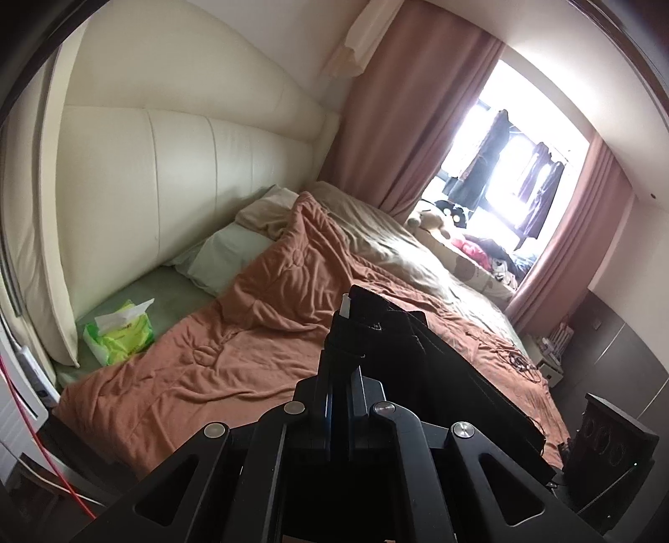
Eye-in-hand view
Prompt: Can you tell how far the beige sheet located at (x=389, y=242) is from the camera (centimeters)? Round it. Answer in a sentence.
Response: It's about 127cm away.

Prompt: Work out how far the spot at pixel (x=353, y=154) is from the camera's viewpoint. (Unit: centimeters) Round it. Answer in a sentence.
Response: It's 144cm away.

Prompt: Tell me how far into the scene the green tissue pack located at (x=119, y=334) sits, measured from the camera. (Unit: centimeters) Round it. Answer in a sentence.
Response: The green tissue pack located at (x=119, y=334) sits about 32cm away.

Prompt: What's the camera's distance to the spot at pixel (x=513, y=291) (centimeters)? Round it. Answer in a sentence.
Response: It's 173cm away.

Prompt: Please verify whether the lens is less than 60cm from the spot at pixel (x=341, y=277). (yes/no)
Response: no

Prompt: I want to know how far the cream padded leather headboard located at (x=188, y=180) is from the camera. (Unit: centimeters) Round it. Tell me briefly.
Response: 47cm, roughly.

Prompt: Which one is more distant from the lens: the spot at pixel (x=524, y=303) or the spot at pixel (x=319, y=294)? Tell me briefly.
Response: The spot at pixel (x=524, y=303), I'd say.

